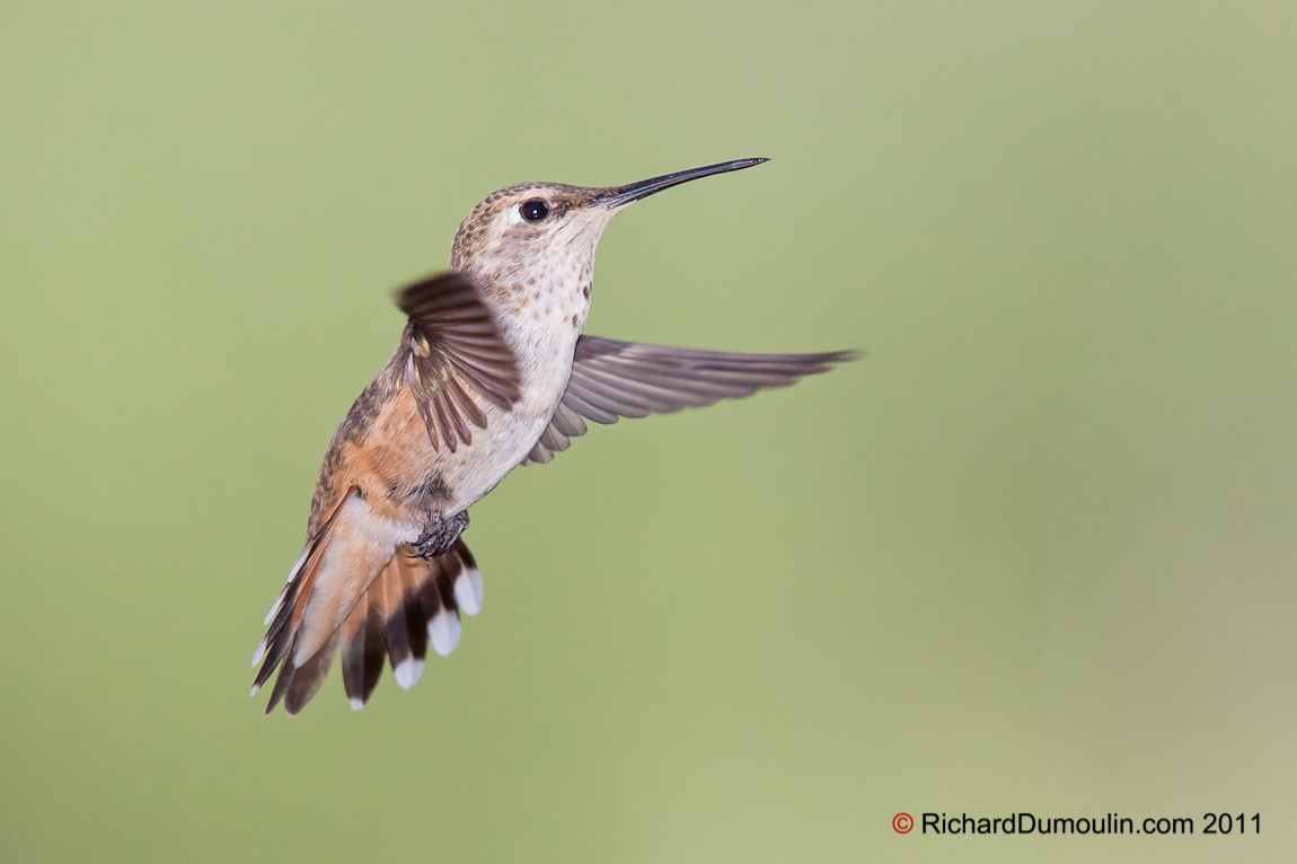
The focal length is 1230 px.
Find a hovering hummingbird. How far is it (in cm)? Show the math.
Location: (475, 433)
Opposite edges: (267, 708), (750, 158)
Size in pixels = sqrt((750 - 267)^2 + (708 - 158)^2) = 732 px
Actual size ≈ 7.2 cm
Distance from the camera = focal length * actual size / size in pixels = 1230 * 7.2 / 732 = 12.1 cm
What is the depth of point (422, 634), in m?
0.138
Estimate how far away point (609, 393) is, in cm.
13.9
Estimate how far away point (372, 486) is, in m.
0.123
